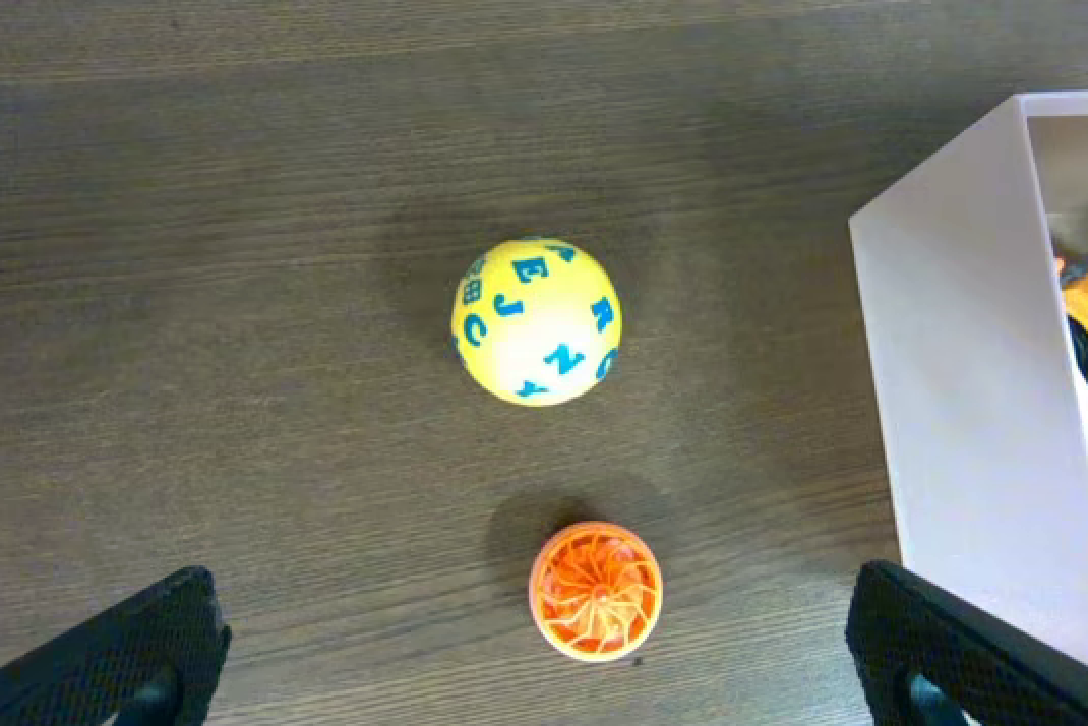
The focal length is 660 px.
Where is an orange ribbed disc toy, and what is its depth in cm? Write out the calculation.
Location: (596, 578)
Edge pixels: (595, 523), (595, 659)
Size in pixels = 659 − 523 = 136 px
Actual size ≈ 5.1 cm
Depth = focal length × actual size / size in pixels = 660 × 5.1 / 136 = 24.7 cm
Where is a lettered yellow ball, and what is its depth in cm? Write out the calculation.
Location: (537, 312)
Edge pixels: (452, 322), (621, 322)
Size in pixels = 621 − 452 = 169 px
Actual size ≈ 6.3 cm
Depth = focal length × actual size / size in pixels = 660 × 6.3 / 169 = 24.6 cm
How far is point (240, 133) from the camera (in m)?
0.30
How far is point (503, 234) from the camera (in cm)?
30.4
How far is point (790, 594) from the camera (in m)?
0.28
